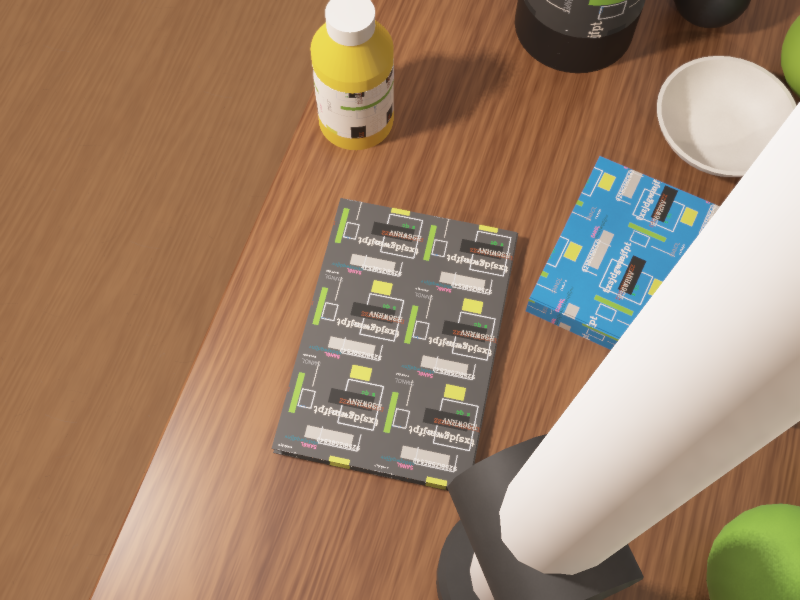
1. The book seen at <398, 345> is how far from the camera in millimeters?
approximately 636 mm
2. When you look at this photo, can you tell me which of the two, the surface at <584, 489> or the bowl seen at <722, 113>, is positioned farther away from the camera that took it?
the bowl seen at <722, 113>
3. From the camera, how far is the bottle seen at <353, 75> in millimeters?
approximately 632 mm
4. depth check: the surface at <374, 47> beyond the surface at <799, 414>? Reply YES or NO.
YES
